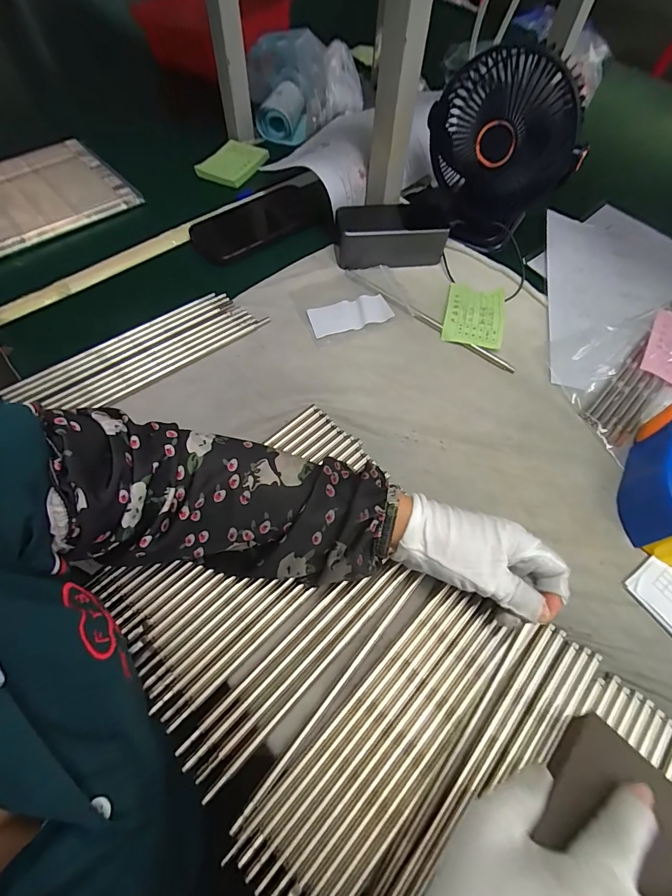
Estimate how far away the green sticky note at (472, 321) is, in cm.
45.2
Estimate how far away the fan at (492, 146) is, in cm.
45.2
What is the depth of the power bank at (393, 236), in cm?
47.9
